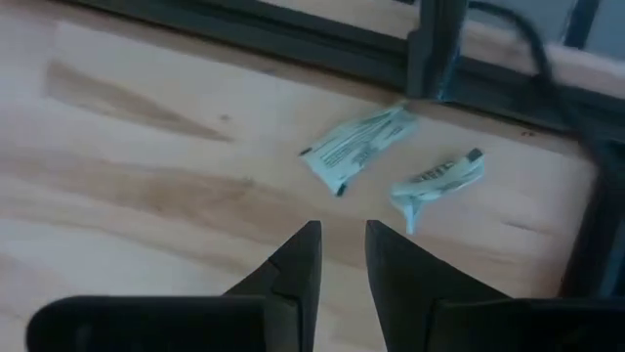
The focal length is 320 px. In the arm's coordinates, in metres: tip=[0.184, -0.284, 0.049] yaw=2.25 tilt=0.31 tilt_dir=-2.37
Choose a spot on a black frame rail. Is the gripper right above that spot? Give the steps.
Black frame rail: pixel (292, 39)
Going straight down, the gripper lands at: (336, 206)
Error right in the picture ~ -0.023 m
Error up in the picture ~ 0.084 m
Picture right, in the arm's axes = (cos(yaw), sin(yaw)) = (cos(2.25), sin(2.25)) = (-0.628, 0.778)
Picture up, in the arm's axes = (-sin(yaw), cos(yaw)) = (-0.778, -0.628)
Move = error right * picture right + error up * picture up = -0.023 * (-0.628, 0.778) + 0.084 * (-0.778, -0.628) = (-0.051, -0.071) m
Goal = tip + move = (0.184, -0.284) + (-0.051, -0.071) = (0.133, -0.355) m
Distance to move = sqrt((-0.051)**2 + (-0.071)**2) = 0.087 m
Lined up (within 0.02 m)? 0.087 >= 0.02, so no
